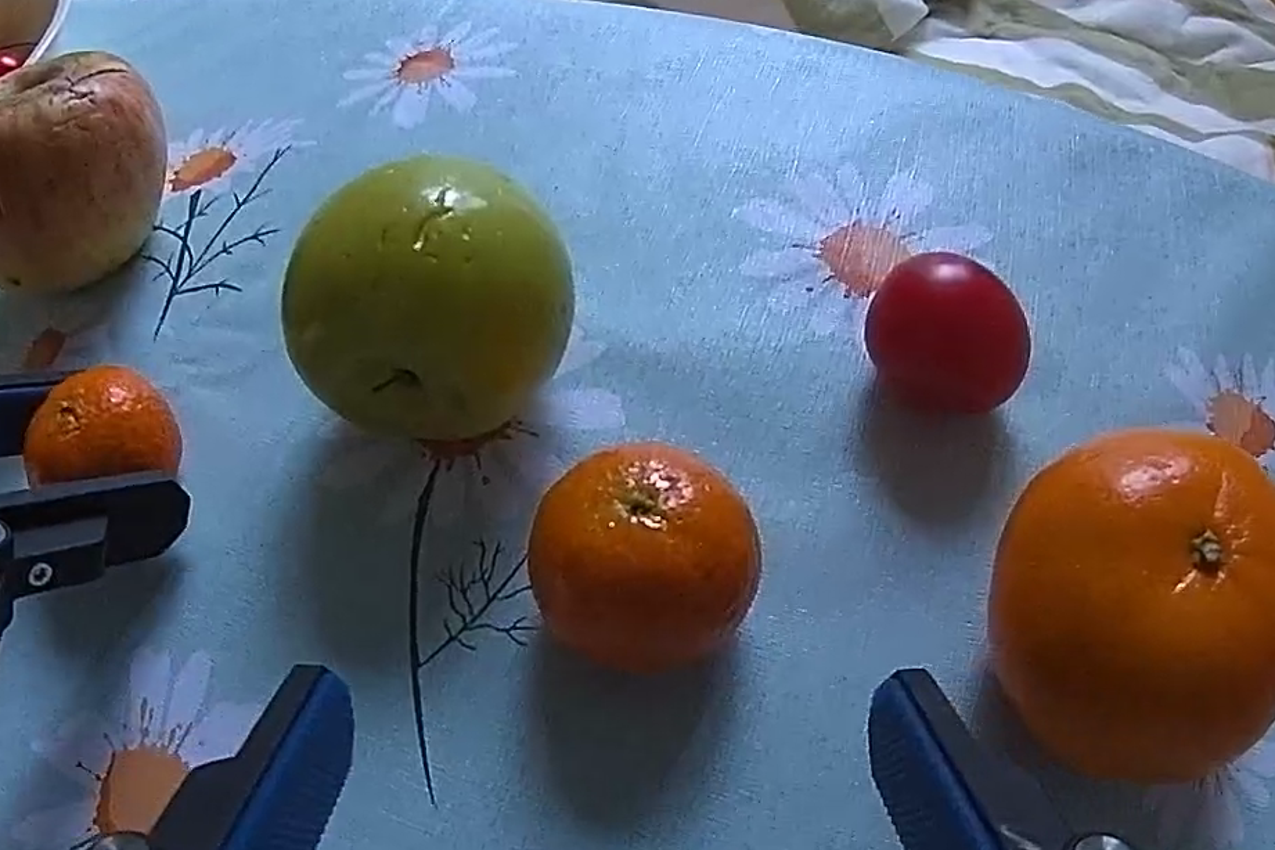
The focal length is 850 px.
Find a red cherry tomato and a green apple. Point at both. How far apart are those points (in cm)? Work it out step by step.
Red cherry tomato: pixel (944, 327), depth ~ 14.8 cm
Green apple: pixel (429, 283), depth ~ 13.2 cm
Difference across the image ~ 9.1 cm
Depth difference = 14.8 - 13.2 = 1.6 cm
Straight-line distance = sqrt(difference across the image**2 + depth difference**2) = sqrt(9.1**2 + 1.6**2) = 9.2 cm
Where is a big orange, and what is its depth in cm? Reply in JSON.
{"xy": [1152, 602], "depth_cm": 9.8}
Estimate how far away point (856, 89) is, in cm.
21.8
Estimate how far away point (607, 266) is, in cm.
19.0
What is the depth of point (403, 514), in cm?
16.4
